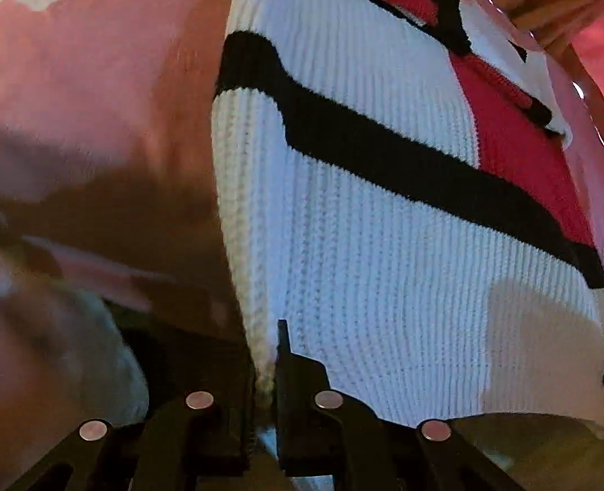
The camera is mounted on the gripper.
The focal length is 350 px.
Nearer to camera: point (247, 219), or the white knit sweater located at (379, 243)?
point (247, 219)
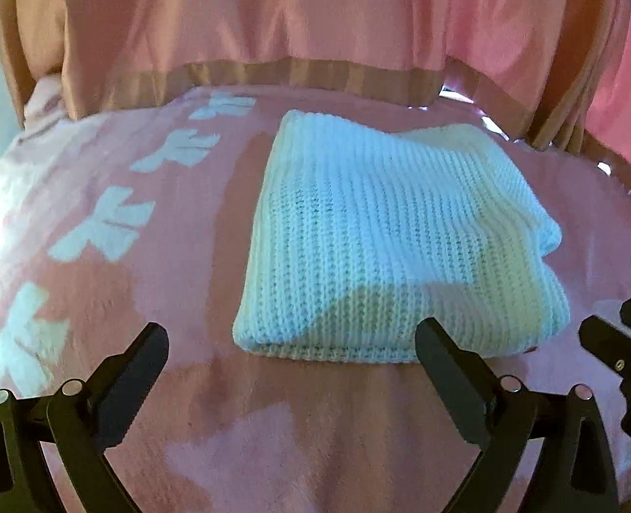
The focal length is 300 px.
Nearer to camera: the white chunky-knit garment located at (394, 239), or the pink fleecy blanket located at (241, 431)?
pink fleecy blanket
